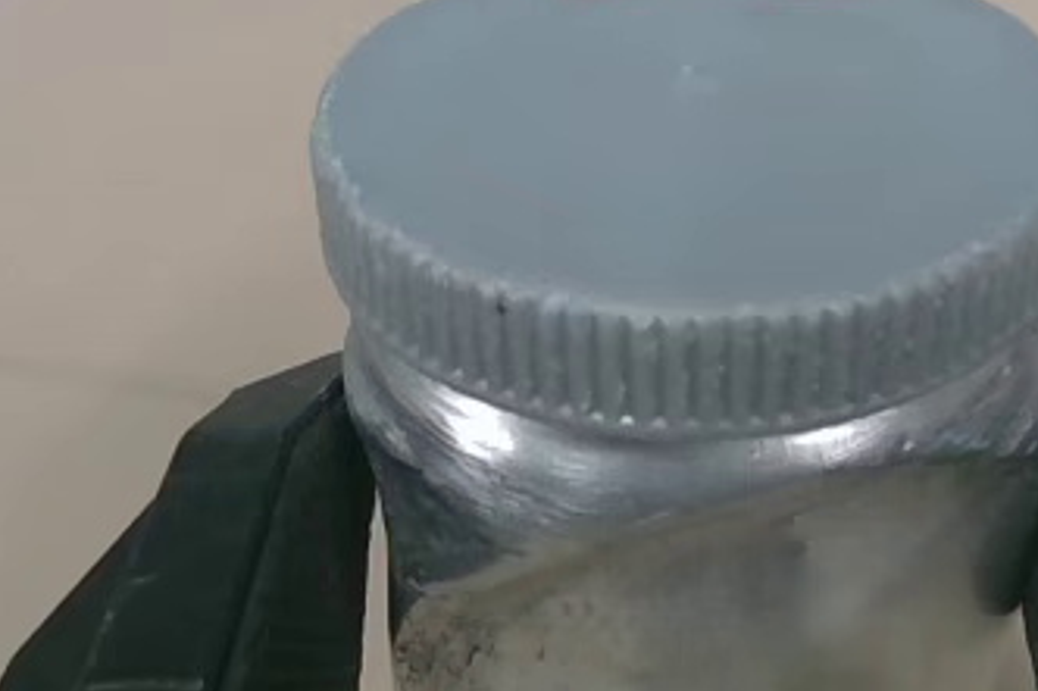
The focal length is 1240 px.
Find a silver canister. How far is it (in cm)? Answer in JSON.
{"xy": [698, 229], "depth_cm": 7.0}
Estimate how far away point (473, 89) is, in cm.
8.5
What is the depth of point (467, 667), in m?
0.084
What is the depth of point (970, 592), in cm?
8.3
